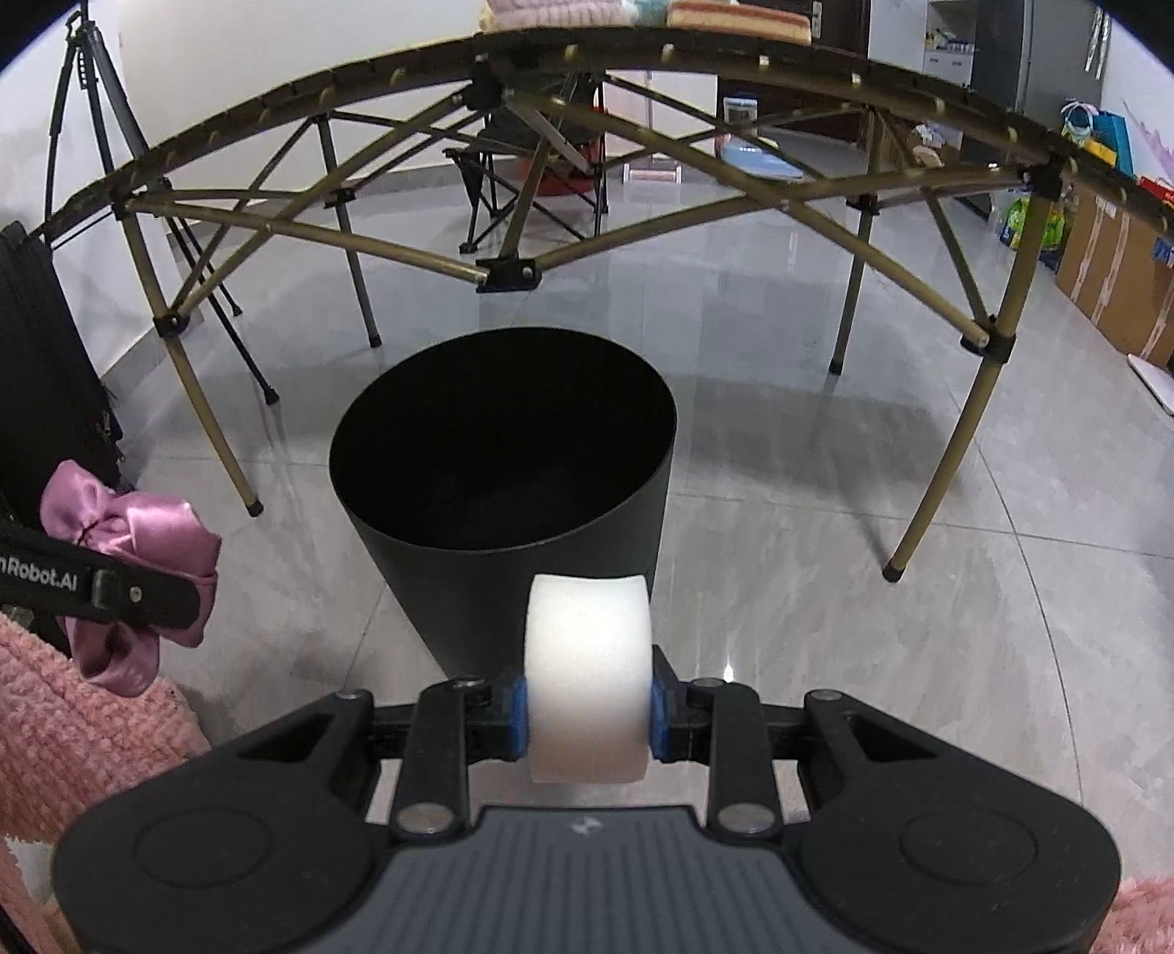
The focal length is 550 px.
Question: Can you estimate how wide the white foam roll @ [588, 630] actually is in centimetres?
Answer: 2.6

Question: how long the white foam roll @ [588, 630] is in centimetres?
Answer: 4.8

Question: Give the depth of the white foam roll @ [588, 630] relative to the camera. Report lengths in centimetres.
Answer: 11.7

